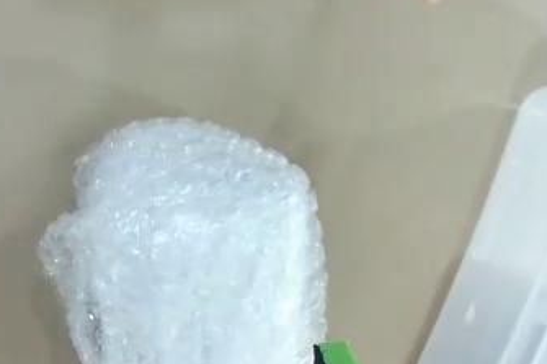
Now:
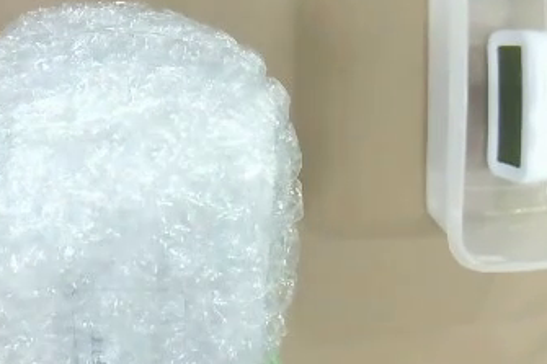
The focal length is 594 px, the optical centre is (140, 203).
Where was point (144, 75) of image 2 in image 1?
moved
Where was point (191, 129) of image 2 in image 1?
moved
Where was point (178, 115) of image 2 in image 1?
moved
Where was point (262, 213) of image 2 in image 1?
moved
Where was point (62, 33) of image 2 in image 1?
moved
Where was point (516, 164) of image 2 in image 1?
out of view
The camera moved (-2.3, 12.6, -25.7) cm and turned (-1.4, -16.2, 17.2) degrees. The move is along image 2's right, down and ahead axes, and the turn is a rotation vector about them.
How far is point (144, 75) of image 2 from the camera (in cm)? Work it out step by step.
Same point in image 1: it moved, so can't triangulate
Estimated depth ≈ 12.0 cm
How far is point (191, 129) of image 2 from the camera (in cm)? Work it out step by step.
Same point in image 1: it moved, so can't triangulate
Estimated depth ≈ 11.4 cm
